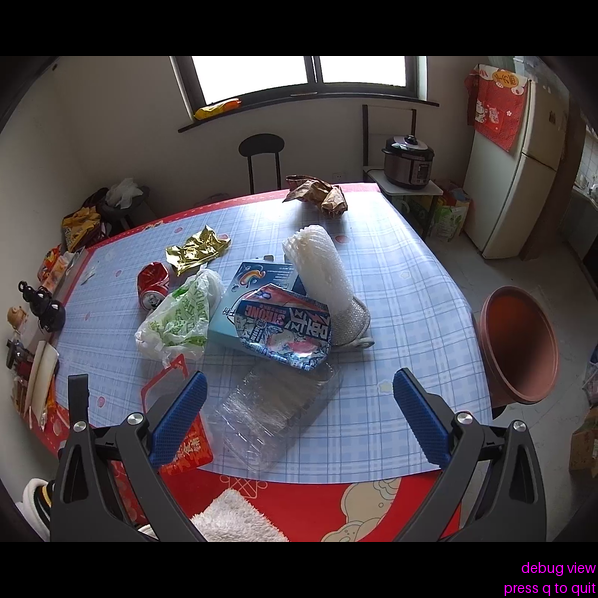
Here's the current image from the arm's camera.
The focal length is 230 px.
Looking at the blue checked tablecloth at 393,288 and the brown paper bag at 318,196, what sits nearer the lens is the blue checked tablecloth.
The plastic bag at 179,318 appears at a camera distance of thirty centimetres.
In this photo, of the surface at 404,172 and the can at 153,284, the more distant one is the surface at 404,172.
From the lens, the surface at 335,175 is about one hundred thirty-four centimetres away.
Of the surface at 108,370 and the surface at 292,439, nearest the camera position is the surface at 292,439.
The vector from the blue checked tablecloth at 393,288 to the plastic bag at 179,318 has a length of thirty-four centimetres.
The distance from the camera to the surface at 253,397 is twenty-eight centimetres.
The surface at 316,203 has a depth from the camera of forty-seven centimetres.
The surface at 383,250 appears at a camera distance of forty-one centimetres.
